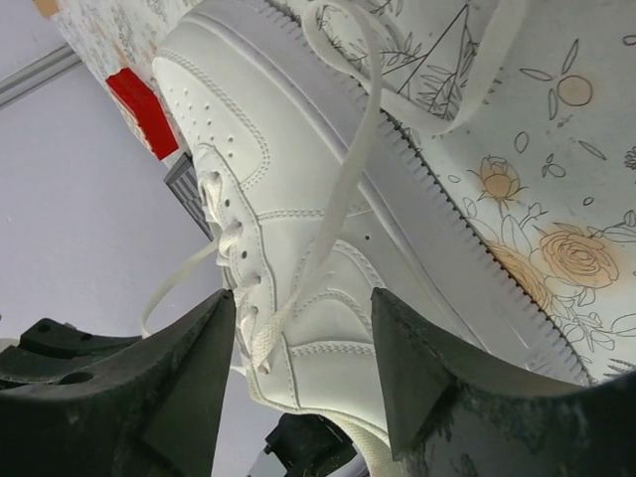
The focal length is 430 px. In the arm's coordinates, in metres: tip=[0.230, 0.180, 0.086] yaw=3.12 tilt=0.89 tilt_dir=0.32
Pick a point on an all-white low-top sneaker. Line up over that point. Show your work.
All-white low-top sneaker: pixel (334, 221)
Where the gripper would land: (457, 166)
Gap right in the image: about -0.017 m
Gap up in the image: about -0.007 m
Image right, in the arm's axes = (cos(yaw), sin(yaw)) = (cos(3.12), sin(3.12)) = (-1.000, 0.022)
Image up, in the arm's axes = (-sin(yaw), cos(yaw)) = (-0.022, -1.000)
Move = gap right * image right + gap up * image up = -0.017 * (-1.000, 0.022) + (-0.007) * (-0.022, -1.000) = (0.017, 0.007) m
Target = tip + move = (0.230, 0.180) + (0.017, 0.007) = (0.247, 0.187) m
Distance to move = sqrt(0.017^2 + 0.007^2) = 0.018 m
Lined up before the move (within 0.02 m)? 0.018 < 0.02, so yes
